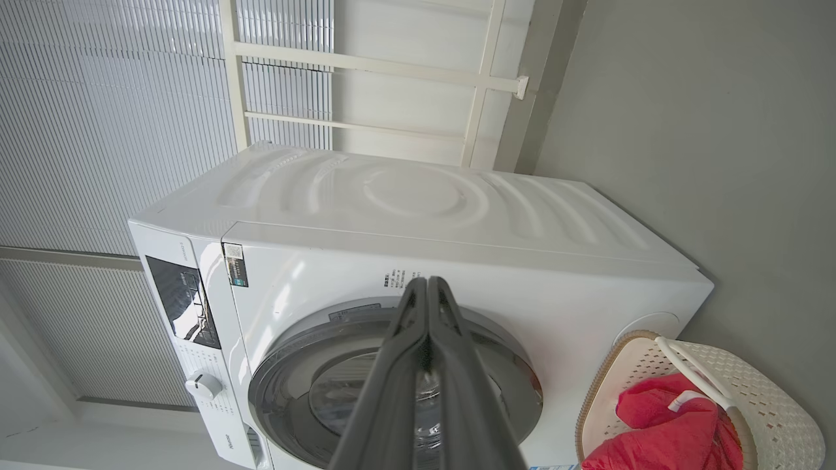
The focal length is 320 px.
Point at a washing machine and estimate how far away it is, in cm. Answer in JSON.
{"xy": [285, 245], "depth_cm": 40.4}
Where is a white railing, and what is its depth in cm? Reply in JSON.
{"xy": [480, 80], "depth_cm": 108.7}
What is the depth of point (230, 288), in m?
0.436
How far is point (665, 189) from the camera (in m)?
0.611
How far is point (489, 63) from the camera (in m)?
1.075
